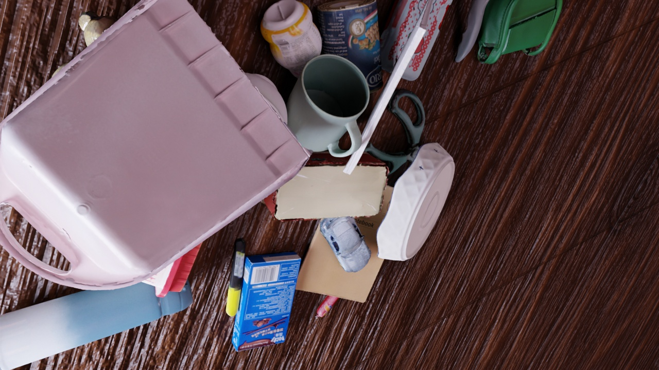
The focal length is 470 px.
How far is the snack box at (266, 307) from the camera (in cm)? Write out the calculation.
Edge pixels: (273, 253), (257, 347)
Real size across the view ~ 14.8 cm
Size in the image = sqrt((273 - 257)**2 + (347 - 253)**2) = 95 px
Depth = focal length * real size / size in the image = 470 * 14.8 / 95 = 73.2 cm
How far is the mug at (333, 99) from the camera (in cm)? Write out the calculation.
Edge pixels: (334, 55), (334, 157)
Real size across the view ~ 12.5 cm
Size in the image = 157 - 55 = 102 px
Depth = focal length * real size / size in the image = 470 * 12.5 / 102 = 57.6 cm
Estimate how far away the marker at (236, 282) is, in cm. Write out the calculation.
Edge pixels: (242, 238), (231, 316)
Real size across the view ~ 11.5 cm
Size in the image = sqrt((242 - 231)**2 + (316 - 238)**2) = 79 px
Depth = focal length * real size / size in the image = 470 * 11.5 / 79 = 68.4 cm
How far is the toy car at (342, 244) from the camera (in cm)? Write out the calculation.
Edge pixels: (328, 218), (359, 271)
Real size across the view ~ 9.6 cm
Size in the image = sqrt((359 - 328)**2 + (271 - 218)**2) = 61 px
Depth = focal length * real size / size in the image = 470 * 9.6 / 61 = 74.0 cm
